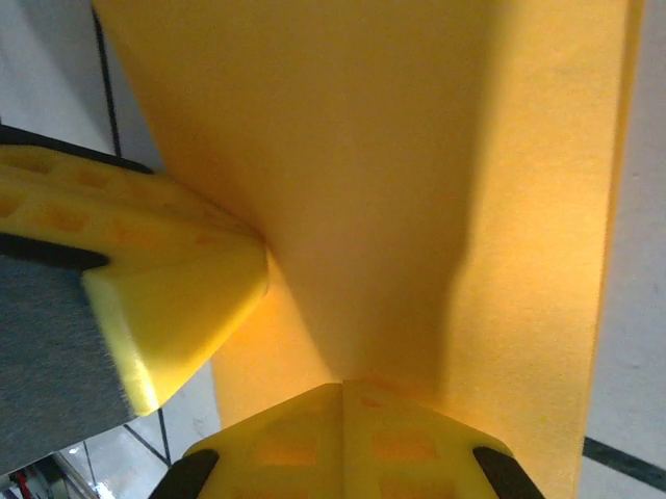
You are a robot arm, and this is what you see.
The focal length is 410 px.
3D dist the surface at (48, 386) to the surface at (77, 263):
2.5 cm.
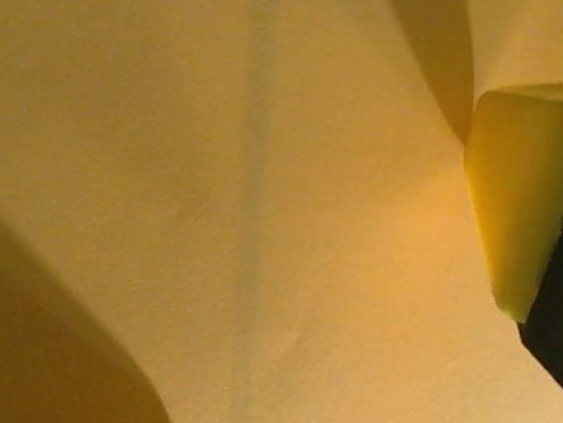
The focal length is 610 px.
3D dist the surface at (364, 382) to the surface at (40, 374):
6.0 cm.
